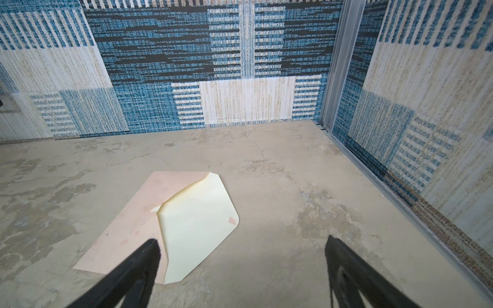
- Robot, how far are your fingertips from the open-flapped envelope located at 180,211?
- Roughly 183 mm
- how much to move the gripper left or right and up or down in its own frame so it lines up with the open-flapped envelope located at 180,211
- Left by 89 mm; down by 97 mm
